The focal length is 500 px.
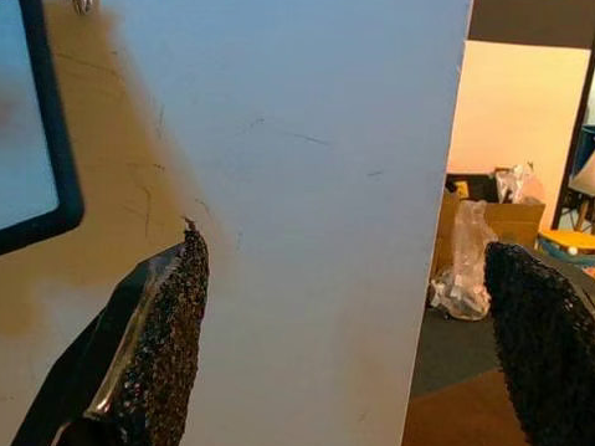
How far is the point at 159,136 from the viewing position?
228 mm

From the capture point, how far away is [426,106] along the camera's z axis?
0.236 meters

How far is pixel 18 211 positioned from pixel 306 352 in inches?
6.38

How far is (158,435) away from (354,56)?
0.187m

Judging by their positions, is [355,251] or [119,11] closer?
[119,11]

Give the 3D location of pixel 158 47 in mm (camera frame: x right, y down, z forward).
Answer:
(-59, -75, 214)

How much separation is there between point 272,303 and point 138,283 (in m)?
0.179

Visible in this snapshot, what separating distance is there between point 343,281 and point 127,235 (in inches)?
4.30

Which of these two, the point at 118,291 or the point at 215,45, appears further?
the point at 215,45

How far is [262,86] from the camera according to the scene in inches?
8.86

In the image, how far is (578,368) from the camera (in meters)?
0.077

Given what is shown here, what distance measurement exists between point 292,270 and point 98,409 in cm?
19.2

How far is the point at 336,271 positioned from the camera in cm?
26.1

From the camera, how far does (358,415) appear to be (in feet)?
0.962

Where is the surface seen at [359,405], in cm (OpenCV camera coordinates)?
(3.5, 10.3, 29.1)

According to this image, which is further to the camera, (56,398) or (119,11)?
(119,11)

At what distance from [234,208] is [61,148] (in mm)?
91

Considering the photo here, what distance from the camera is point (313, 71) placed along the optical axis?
22.5cm

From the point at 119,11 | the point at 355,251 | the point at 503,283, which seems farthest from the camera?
the point at 355,251

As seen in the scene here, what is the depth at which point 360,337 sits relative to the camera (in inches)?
10.86

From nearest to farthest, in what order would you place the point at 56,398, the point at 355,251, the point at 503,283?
1. the point at 56,398
2. the point at 503,283
3. the point at 355,251

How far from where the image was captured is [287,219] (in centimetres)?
24.8

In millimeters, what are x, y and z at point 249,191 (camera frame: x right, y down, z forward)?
(-23, -15, 241)
